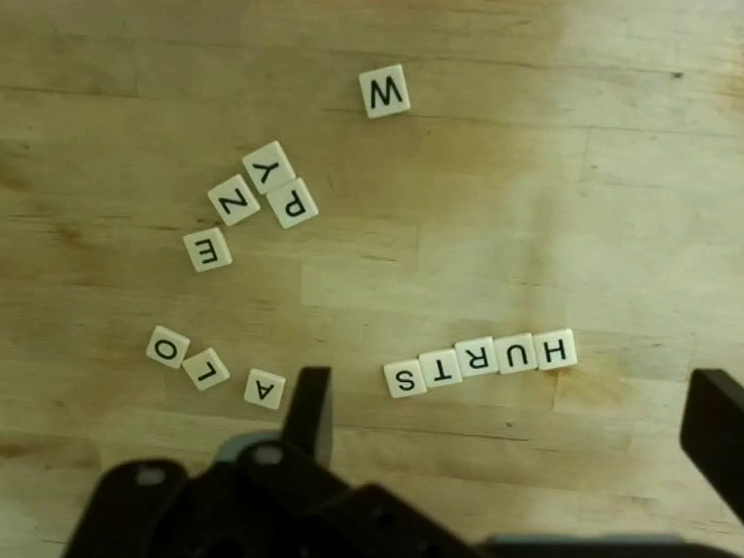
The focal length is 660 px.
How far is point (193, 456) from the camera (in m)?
0.367
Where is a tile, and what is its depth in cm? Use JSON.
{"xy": [383, 81], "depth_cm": 27.7}
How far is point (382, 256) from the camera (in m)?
0.311
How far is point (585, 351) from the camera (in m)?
0.319
